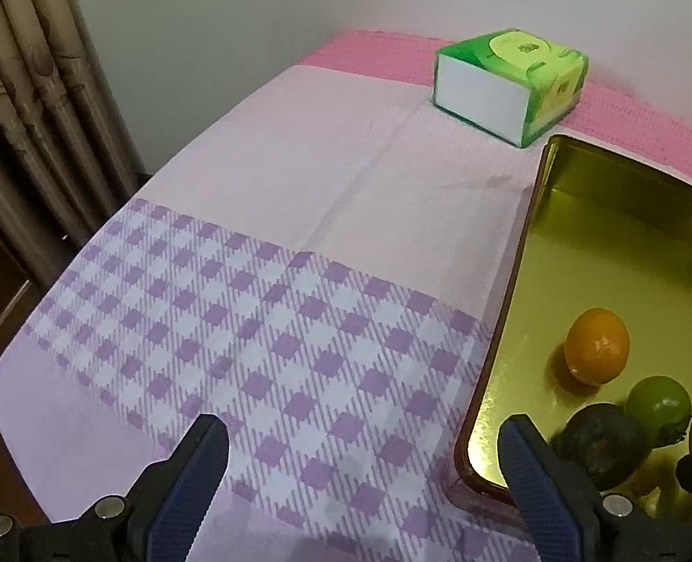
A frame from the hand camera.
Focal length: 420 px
**Okay, the table seen at (339, 164) versus the spot at (656, 475): which one's closer to the camera?**
The spot at (656, 475).

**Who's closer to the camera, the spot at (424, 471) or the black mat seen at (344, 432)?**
I can't answer that: there isn't a black mat in the photo.

**The spot at (562, 455) from the spot at (558, 126), distance?**
32.7 cm.

